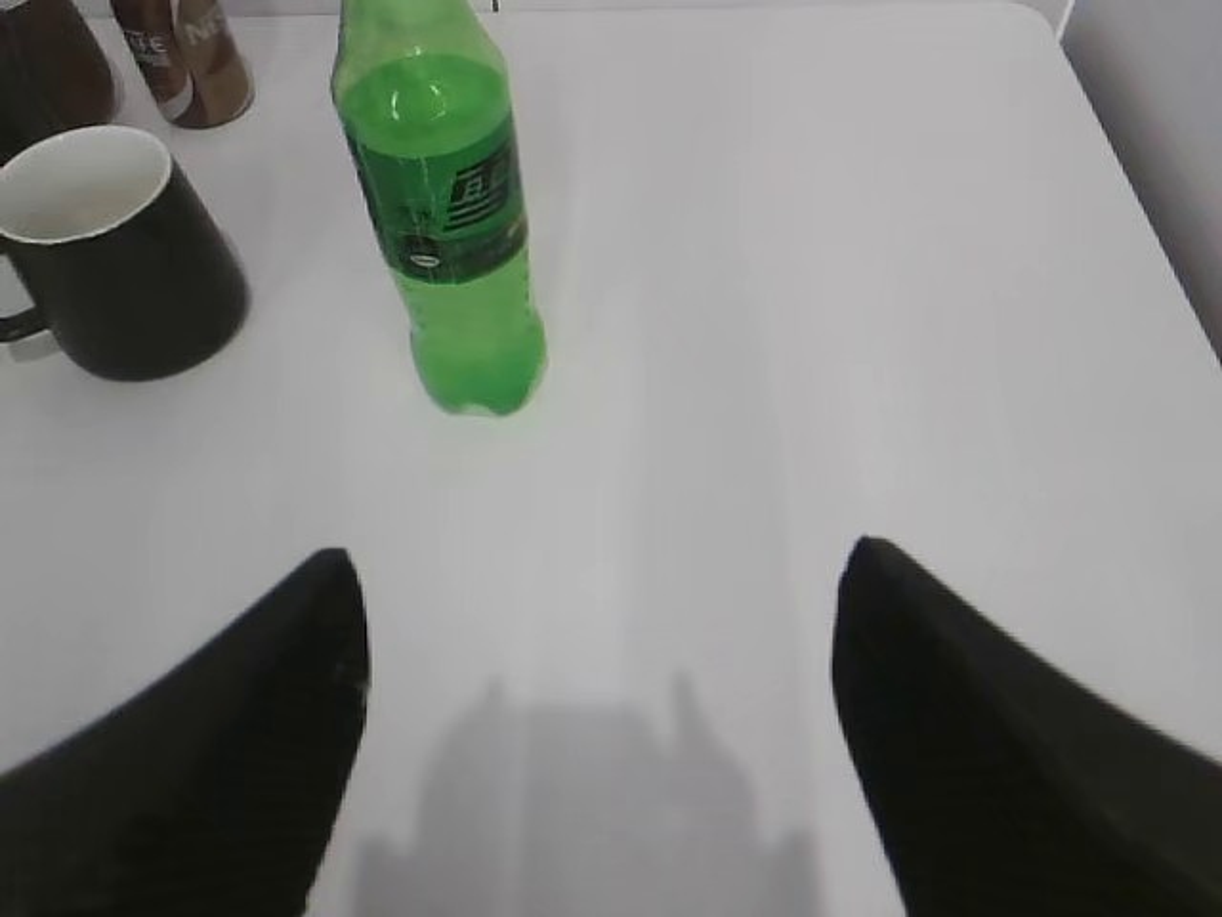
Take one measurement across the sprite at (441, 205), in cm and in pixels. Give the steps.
Physical size ≈ 5.5 cm
Endpoints: (370, 215), (522, 194)
Size in the image = sqrt((522 - 370)^2 + (215 - 194)^2) = 153 px
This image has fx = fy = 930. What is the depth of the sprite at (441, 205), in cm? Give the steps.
Distance from the camera = focal length * physical size / size in the image = 930 * 5.5 / 153 = 33.4 cm
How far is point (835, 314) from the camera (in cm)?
44.8
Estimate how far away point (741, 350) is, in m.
0.437
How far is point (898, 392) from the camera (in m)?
0.419
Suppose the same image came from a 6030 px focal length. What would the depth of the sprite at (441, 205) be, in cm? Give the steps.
Distance from the camera = focal length * physical size / size in the image = 6030 * 5.5 / 153 = 216.8 cm
